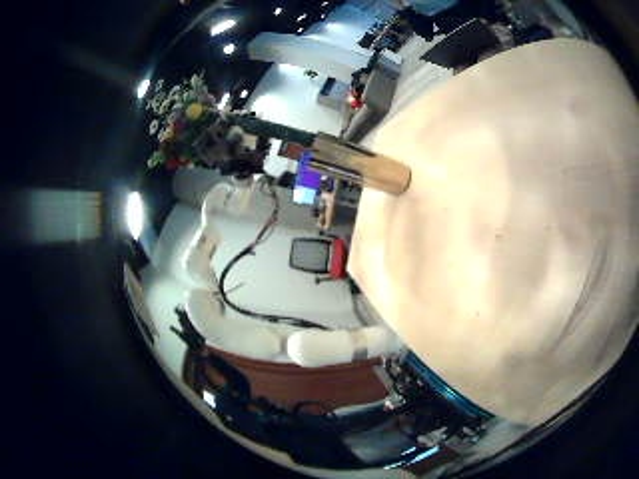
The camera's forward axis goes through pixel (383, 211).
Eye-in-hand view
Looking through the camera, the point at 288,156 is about 10.4 feet away.
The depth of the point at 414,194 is 1.3 feet.
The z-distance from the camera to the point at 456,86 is 1.1 feet.
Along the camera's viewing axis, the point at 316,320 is 5.0 feet out.
